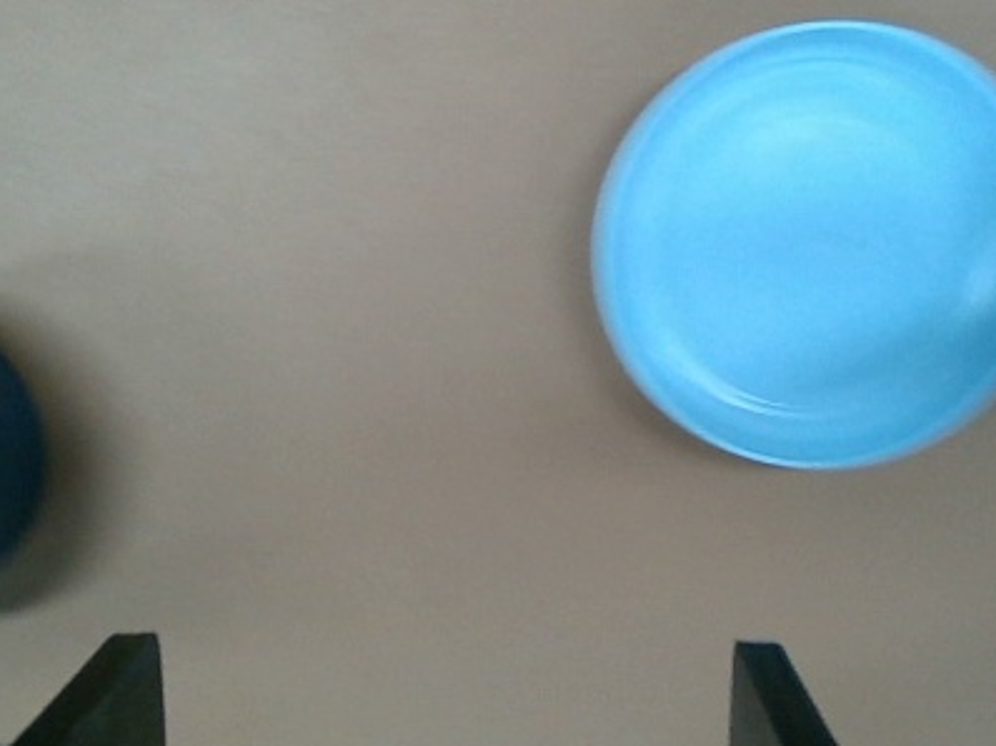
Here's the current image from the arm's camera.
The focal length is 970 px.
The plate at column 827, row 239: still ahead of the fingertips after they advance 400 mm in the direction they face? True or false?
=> false
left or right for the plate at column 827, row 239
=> right
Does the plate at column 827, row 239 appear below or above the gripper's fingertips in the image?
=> above
